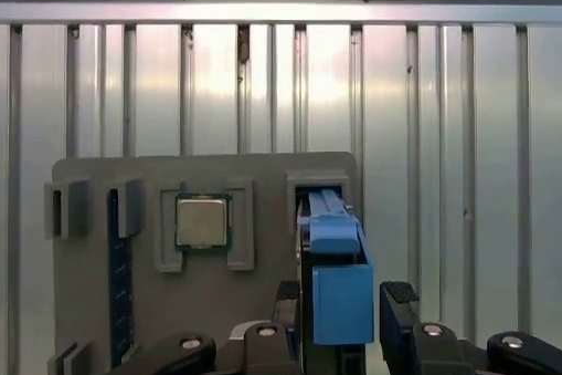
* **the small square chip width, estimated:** 0.033 m.
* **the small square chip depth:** 0.284 m.
